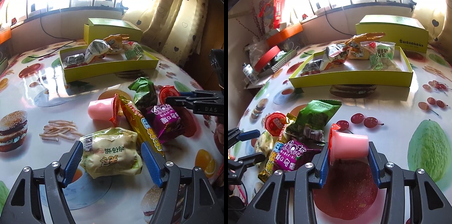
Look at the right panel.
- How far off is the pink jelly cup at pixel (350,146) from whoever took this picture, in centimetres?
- Approximately 9.8 cm.
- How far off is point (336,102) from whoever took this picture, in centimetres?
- Approximately 15.2 cm.
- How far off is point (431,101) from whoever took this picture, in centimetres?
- Approximately 13.4 cm.
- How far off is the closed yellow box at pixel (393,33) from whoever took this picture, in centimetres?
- Approximately 26.4 cm.
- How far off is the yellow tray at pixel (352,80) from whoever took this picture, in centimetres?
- Approximately 19.9 cm.
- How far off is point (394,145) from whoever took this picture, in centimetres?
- Approximately 11.6 cm.
